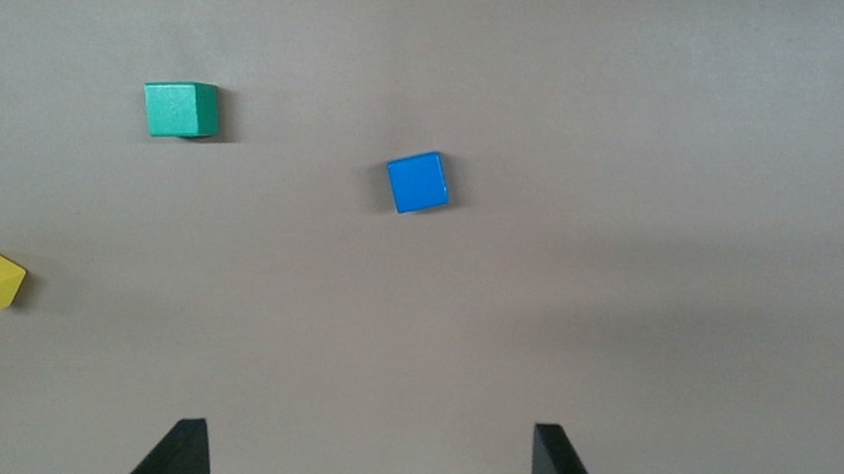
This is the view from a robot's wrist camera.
side-to-side offset of the green block at <183, 110> from fingertips
Options: 198 mm left | 198 mm right
198 mm left
In the robot's wrist image, does the tool tip move up or down to aim at the green block at <183, 110>?
Options: down | up
up
For alignment with the blue block at <417, 176>, how should the TCP move across and up or down in its own frame?
Options: 18 mm right, 73 mm down | 18 mm right, 73 mm up
18 mm right, 73 mm up
How far should the end effector advance along its axis to be level with the blue block at <417, 176>?
Options: 363 mm | 643 mm
363 mm
